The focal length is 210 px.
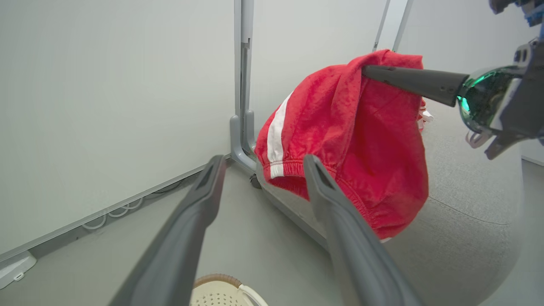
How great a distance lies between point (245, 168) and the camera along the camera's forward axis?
0.89 metres

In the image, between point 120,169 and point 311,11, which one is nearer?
point 120,169

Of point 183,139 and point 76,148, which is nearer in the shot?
point 76,148

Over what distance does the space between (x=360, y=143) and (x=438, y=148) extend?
30.0 cm

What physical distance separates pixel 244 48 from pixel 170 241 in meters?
0.72

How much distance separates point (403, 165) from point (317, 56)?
0.91 meters

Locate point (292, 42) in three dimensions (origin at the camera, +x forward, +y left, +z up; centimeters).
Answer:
(82.6, -8.6, 41.6)

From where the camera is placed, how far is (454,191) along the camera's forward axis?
32.2 cm

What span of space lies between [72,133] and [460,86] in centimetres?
65.2

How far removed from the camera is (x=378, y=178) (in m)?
0.21

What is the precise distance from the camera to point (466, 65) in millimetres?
1022

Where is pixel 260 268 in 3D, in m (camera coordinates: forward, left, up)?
(0.538, 0.027, -0.319)

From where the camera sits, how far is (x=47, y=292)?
0.44m

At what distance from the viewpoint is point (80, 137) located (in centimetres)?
46.1

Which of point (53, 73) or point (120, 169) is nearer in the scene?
point (53, 73)

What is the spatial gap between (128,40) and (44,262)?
0.60m

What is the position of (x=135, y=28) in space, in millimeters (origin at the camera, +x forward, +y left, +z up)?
(454, 302, 265)

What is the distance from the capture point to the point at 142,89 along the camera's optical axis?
51.7 cm

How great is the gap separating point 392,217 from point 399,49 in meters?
1.43

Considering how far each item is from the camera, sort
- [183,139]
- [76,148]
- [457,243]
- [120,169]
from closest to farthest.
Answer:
[457,243]
[76,148]
[120,169]
[183,139]

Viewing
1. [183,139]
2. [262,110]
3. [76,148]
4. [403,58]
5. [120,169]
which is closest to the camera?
[403,58]

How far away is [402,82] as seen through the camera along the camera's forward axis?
0.559 feet

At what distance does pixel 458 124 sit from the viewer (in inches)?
19.91
